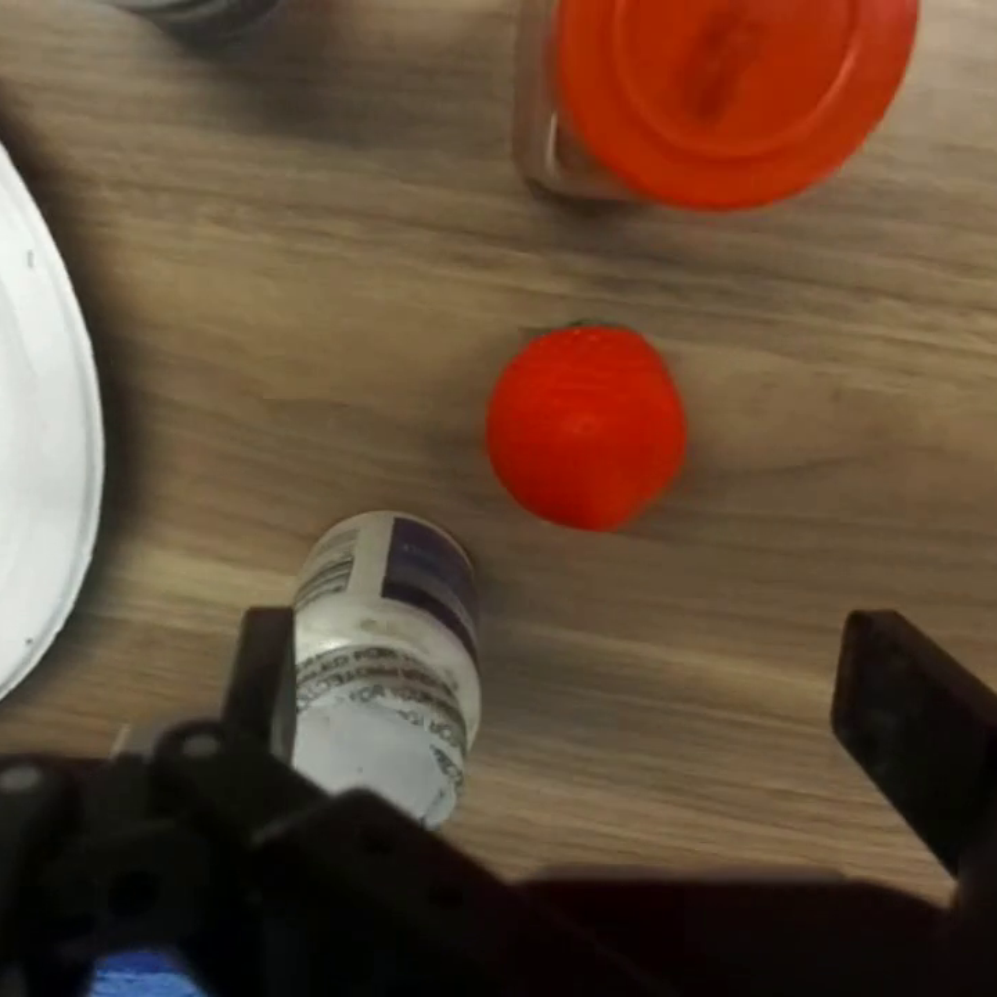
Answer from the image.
Listing them left to right as the camera sees them, which should I name first, the purple-labelled bottle seen at (x=388, y=657) or the strawberry seen at (x=586, y=428)?
Answer: the purple-labelled bottle
Starting a slow downward pan at the top of the picture, which would a viewer see before the other: the strawberry seen at (x=586, y=428) or the purple-labelled bottle seen at (x=388, y=657)?
Answer: the strawberry
If I'm looking into the lens and want the purple-labelled bottle seen at (x=388, y=657) moved next to the strawberry seen at (x=586, y=428), do I move it to my right or left?
Answer: left
